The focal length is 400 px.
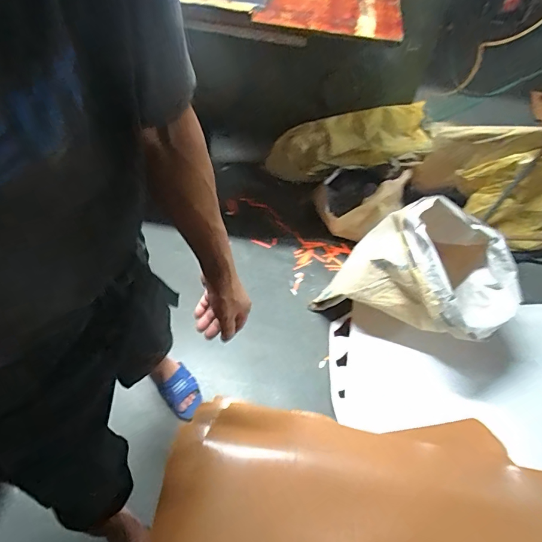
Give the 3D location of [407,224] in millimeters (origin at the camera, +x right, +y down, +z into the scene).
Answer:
(352, -121, 1043)

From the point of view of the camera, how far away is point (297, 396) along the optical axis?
1.317 meters

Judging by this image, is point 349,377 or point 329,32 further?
point 349,377

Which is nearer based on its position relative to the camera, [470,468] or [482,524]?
[482,524]

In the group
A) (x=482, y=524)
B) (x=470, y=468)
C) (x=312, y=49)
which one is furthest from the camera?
(x=312, y=49)

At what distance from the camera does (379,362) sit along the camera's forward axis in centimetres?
125.4

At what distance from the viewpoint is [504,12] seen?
134.3 centimetres

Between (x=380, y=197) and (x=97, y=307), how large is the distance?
122.7cm

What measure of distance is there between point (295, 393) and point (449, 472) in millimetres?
621

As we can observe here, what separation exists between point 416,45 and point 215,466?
4.809 feet

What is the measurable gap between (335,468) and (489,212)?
4.288 feet

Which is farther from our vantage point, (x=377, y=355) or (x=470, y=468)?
(x=377, y=355)

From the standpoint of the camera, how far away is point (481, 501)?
72.2 cm

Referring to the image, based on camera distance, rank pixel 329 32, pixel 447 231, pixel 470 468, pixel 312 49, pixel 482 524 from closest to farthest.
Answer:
pixel 482 524 < pixel 470 468 < pixel 329 32 < pixel 447 231 < pixel 312 49

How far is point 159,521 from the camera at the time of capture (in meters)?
0.713

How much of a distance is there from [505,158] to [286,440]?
121.3 centimetres

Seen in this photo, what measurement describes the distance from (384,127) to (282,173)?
488 millimetres

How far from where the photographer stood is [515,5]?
4.299 ft

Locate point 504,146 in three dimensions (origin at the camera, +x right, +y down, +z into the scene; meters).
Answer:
(0.797, -0.426, 1.381)

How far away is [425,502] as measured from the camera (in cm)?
72.1

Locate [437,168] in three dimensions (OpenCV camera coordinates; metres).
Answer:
(0.664, -0.410, 1.619)

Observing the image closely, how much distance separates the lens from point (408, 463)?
0.770 m

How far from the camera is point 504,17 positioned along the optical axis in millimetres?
1372
